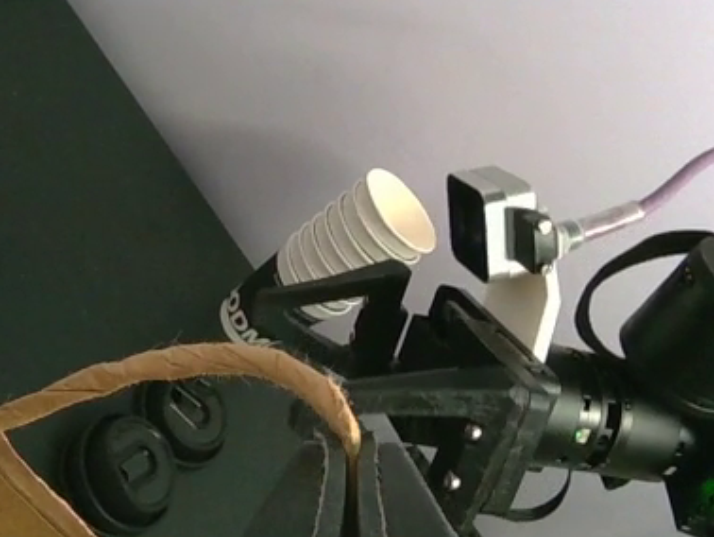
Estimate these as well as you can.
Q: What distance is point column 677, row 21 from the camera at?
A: approximately 63.3 cm
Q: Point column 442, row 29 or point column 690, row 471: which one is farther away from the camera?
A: point column 442, row 29
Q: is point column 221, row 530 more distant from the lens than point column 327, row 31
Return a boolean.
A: false
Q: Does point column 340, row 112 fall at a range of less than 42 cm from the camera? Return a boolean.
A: false
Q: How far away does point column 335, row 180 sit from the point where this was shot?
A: approximately 79.5 cm
